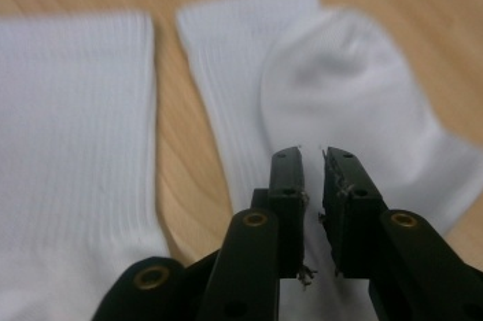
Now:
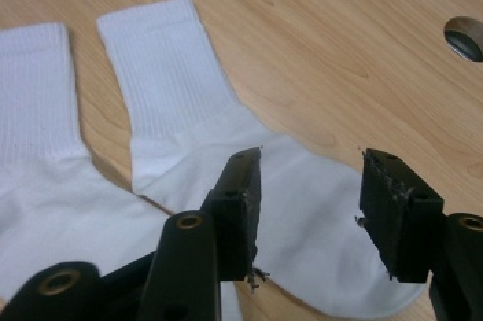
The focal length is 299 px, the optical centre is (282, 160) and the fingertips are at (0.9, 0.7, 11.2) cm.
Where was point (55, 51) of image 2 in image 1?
[133, 57]
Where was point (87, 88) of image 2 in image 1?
[171, 125]
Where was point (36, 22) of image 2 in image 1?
[112, 7]
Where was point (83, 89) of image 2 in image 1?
[165, 126]
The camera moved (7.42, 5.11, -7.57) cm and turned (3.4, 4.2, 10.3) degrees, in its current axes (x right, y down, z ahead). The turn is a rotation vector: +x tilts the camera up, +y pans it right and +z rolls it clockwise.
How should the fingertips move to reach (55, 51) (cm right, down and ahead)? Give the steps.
In image 1: (133, 57)
Lens distortion: small
With the camera's turn undone = (133, 57) rotated by (-3.4, -4.2, -10.3) degrees = (92, 103)
Disparity in y = 103 − 51 = 52 px
Pixels from centre = 103 − 160 = -57 px
Depth = (focal length × move down − pixels from centre × move ahead) ÷ disparity = (299 × 5.11 − (-57) × (-7.57)) ÷ 52 = (1527.89 − 431.49) ÷ 52 = 1096.4 ÷ 52 = 21.1 cm
Right of the camera = (x − centre x) × depth ÷ focal length = (55 − 282) × 21.1 ÷ 299 = -16.0 cm
Down from the camera = (y − centre y) × depth ÷ focal length = (51 − 160) × 21.1 ÷ 299 = -7.7 cm
From the fingertips = (right, down, depth) − fingertips = (-16.0, -7.7, 21.1) − (0.9, 0.7, 11.2) = (-16.9, -8.4, 9.9) cm
If I closed now, would that point be between the fingertips? no
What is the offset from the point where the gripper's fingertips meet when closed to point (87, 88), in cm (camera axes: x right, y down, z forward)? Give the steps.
In image 1: (171, 125)
Lens distortion: small
With the camera's turn undone = (171, 125) rotated by (-3.4, -4.2, -10.3) degrees = (143, 165)
Disparity in y = 165 − 88 = 77 px
Pixels from centre = 165 − 160 = 5 px
Depth = (focal length × move down − pixels from centre × move ahead) ÷ disparity = (299 × 5.11 − 5 × (-7.57)) ÷ 77 = (1527.89 − (-37.85)) ÷ 77 = 1565.74 ÷ 77 = 20.3 cm
Right of the camera = (x − centre x) × depth ÷ focal length = (87 − 282) × 20.3 ÷ 299 = -13.2 cm
Down from the camera = (y − centre y) × depth ÷ focal length = (88 − 160) × 20.3 ÷ 299 = -4.9 cm
From the fingertips = (right, down, depth) − fingertips = (-13.2, -4.9, 20.3) − (0.9, 0.7, 11.2) = (-14.1, -5.6, 9.1) cm
If I closed now, would that point be between the fingertips? no
